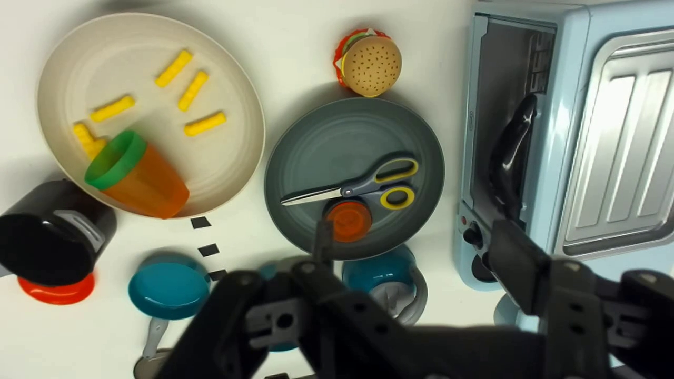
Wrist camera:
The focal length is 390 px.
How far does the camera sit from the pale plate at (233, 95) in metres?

Roughly 0.479m

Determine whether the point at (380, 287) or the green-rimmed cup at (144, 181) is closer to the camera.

The green-rimmed cup at (144, 181)

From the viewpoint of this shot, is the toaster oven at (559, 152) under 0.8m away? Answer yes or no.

Yes

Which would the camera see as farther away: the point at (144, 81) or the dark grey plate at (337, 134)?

The dark grey plate at (337, 134)

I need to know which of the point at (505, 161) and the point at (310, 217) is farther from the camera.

The point at (310, 217)

